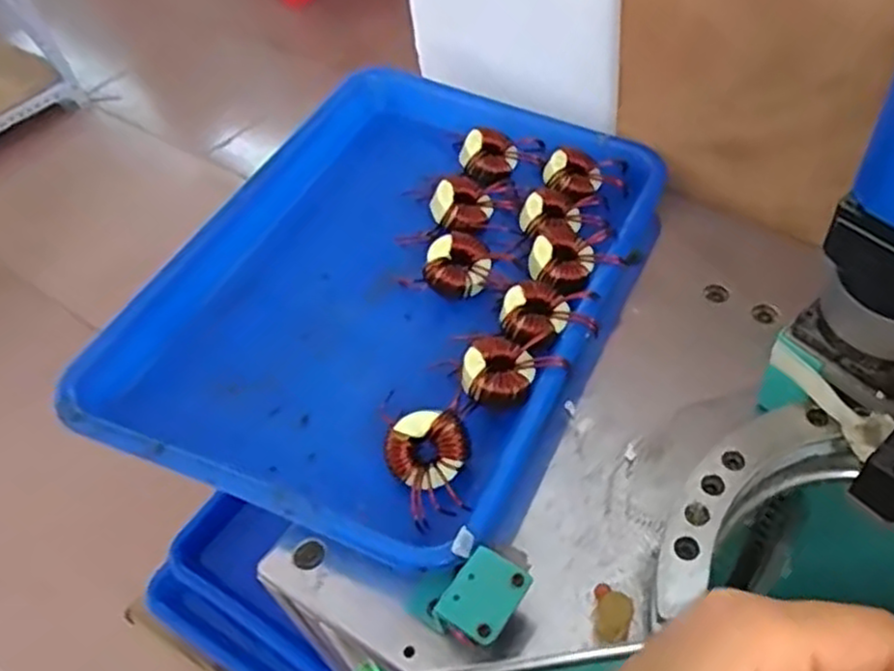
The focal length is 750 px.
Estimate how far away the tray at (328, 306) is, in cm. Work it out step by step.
Endpoints: (85, 346), (516, 530)
True span ≈ 29.6 cm
Span in the image = sqrt((516 - 85)^2 + (530 - 346)^2) = 469 px
Distance = focal length * true span / span in the image = 750 * 29.6 / 469 = 47.3 cm
